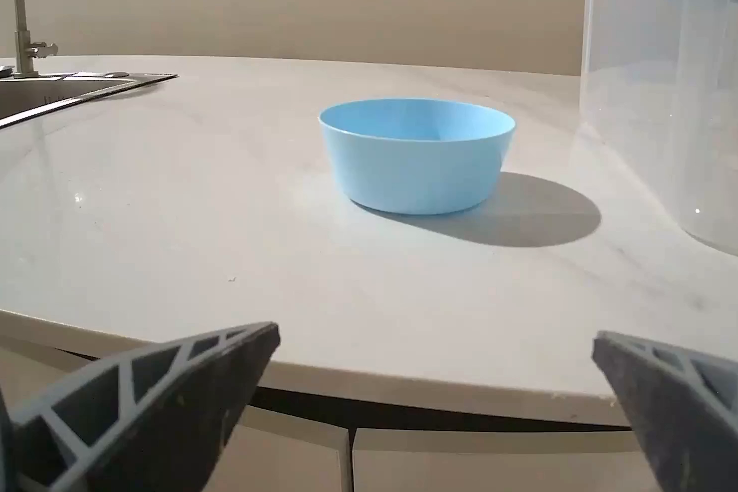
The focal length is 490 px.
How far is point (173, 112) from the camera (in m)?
0.492
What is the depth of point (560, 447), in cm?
14.7
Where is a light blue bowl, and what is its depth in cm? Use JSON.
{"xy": [406, 155], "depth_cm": 24.6}
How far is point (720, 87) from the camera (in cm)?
22.5
